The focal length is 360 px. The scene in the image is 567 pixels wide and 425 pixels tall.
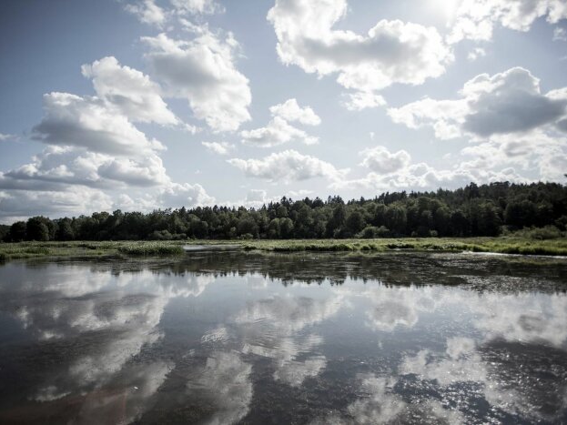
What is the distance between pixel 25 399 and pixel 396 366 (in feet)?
33.0

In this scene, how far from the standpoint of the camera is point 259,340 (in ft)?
43.2

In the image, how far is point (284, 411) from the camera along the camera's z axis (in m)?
8.12

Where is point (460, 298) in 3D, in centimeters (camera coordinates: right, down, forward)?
(997, 486, 2046)

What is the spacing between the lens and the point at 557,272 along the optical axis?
29.6m

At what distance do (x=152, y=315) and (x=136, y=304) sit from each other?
2.96 m

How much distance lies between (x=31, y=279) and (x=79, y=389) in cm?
2520

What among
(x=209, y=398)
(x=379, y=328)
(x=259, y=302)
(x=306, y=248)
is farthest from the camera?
(x=306, y=248)

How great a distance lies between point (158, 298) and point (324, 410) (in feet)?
50.5

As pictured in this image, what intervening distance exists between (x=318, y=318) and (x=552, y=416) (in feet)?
31.1

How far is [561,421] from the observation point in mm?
7791

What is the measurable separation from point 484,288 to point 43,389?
23.7 meters

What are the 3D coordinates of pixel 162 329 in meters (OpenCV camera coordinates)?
(-5.04, 4.89, 14.66)

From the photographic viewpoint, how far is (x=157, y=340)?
1319cm

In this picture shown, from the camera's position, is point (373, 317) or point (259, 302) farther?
point (259, 302)

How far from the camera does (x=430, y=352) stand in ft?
39.3

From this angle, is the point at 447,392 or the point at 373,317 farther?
the point at 373,317

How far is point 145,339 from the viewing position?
13282 mm

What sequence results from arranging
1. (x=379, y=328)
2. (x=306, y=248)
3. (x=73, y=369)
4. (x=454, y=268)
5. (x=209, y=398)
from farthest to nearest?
1. (x=306, y=248)
2. (x=454, y=268)
3. (x=379, y=328)
4. (x=73, y=369)
5. (x=209, y=398)

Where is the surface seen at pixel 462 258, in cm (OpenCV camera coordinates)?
(2220, 580, 4490)

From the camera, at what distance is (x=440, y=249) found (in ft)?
201

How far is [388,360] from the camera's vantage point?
11184mm

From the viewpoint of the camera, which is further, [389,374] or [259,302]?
[259,302]
